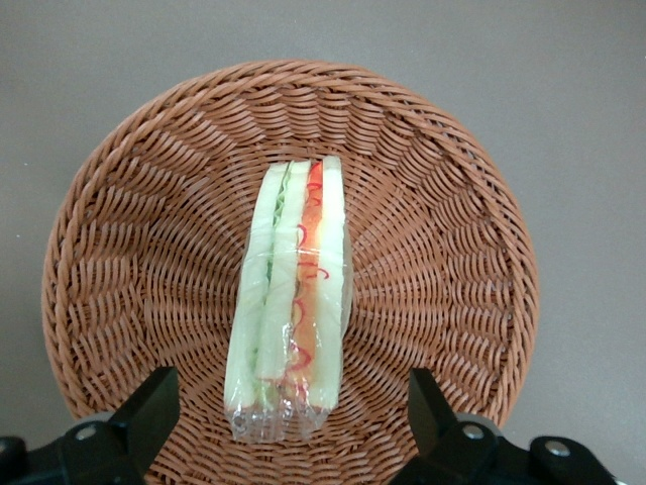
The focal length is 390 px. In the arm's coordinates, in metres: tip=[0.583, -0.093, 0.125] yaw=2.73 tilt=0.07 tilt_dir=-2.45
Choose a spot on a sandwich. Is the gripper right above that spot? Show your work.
Sandwich: pixel (294, 298)
Going straight down, the gripper lands at: (296, 373)
Offset right in the image: about -0.001 m
Offset up in the image: about 0.028 m
Image right, in the arm's axes = (cos(yaw), sin(yaw)) = (cos(2.73), sin(2.73)) = (-0.916, 0.400)
Image up, in the arm's axes = (-sin(yaw), cos(yaw)) = (-0.400, -0.916)
Move = offset right * image right + offset up * image up = -0.001 * (-0.916, 0.400) + 0.028 * (-0.400, -0.916) = (-0.010, -0.026) m
New position = tip + move = (0.583, -0.093) + (-0.010, -0.026) = (0.573, -0.119) m
Length of the move = sqrt((-0.010)^2 + (-0.026)^2) = 0.028 m
Lined up (within 0.02 m)? 0.028 >= 0.02, so no
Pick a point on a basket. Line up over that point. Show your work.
Basket: pixel (132, 253)
Going straight down, the gripper lands at: (296, 373)
Offset right in the image: about -0.113 m
Offset up in the image: about 0.040 m
Image right, in the arm's axes = (cos(yaw), sin(yaw)) = (cos(2.73), sin(2.73)) = (-0.916, 0.400)
Image up, in the arm's axes = (-sin(yaw), cos(yaw)) = (-0.400, -0.916)
Move = offset right * image right + offset up * image up = -0.113 * (-0.916, 0.400) + 0.040 * (-0.400, -0.916) = (0.088, -0.082) m
New position = tip + move = (0.583, -0.093) + (0.088, -0.082) = (0.671, -0.175) m
Length of the move = sqrt(0.088^2 + (-0.082)^2) = 0.120 m
Lined up before the move (within 0.02 m)? 0.120 >= 0.02, so no
